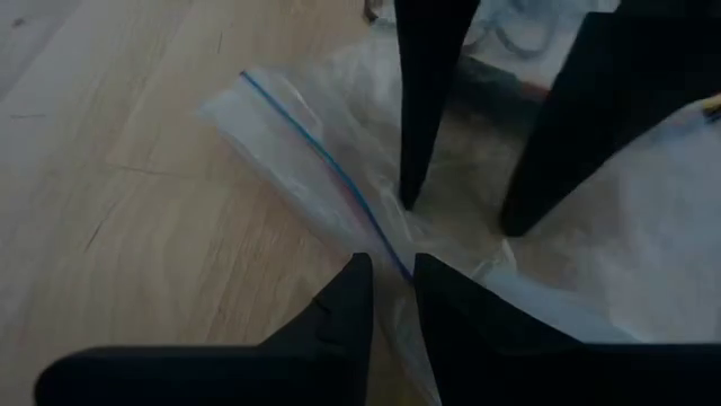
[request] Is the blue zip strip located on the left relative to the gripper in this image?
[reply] yes
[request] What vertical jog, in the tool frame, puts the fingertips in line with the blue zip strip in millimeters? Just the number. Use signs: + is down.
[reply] -54
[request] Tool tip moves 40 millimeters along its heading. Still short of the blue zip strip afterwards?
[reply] yes
